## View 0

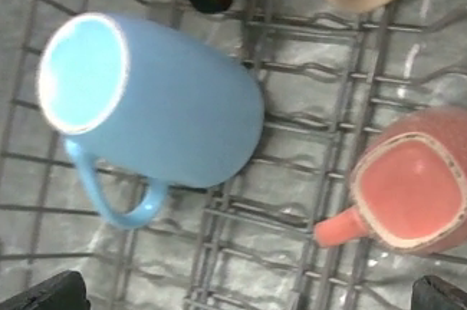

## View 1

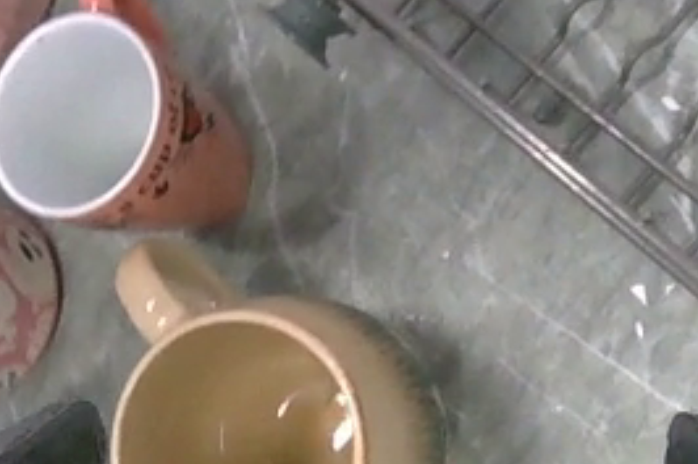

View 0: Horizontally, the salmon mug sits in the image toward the right.
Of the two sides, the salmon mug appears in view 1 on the left.
